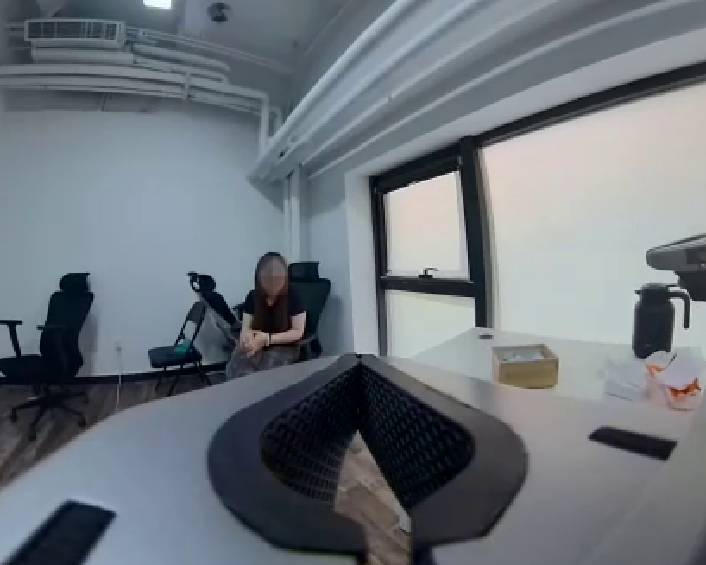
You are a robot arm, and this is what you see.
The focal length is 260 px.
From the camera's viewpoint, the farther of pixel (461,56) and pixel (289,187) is pixel (289,187).
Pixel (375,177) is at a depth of 2.1 m.
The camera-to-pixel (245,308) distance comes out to 1.6 m.
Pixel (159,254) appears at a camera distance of 2.1 m.
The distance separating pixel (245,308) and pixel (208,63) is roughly 2.2 m.
